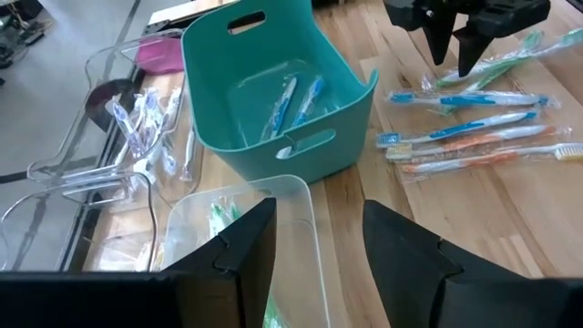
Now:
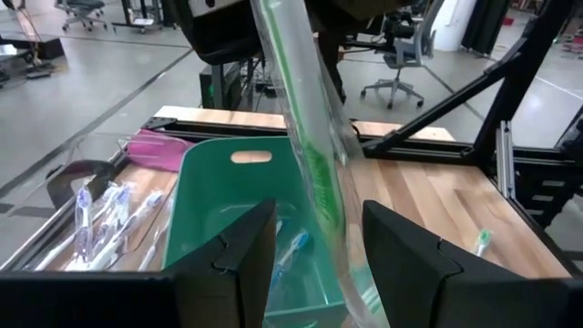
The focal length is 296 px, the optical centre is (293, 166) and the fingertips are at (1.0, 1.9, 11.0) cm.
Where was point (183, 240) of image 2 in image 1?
[213, 121]
